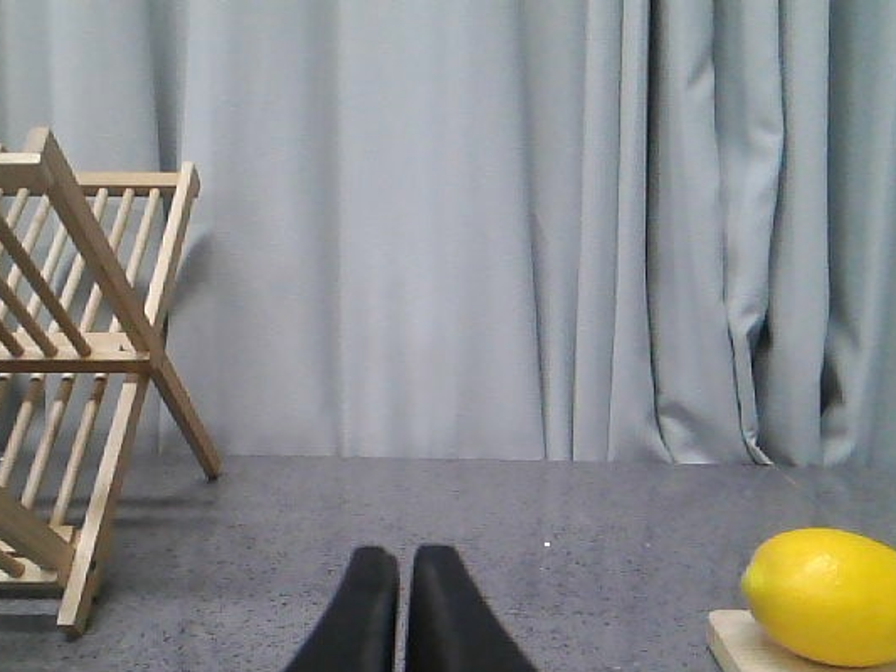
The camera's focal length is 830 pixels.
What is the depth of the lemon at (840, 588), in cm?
38.7
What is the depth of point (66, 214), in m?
0.439
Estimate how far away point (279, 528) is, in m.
0.627
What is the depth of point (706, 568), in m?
0.559
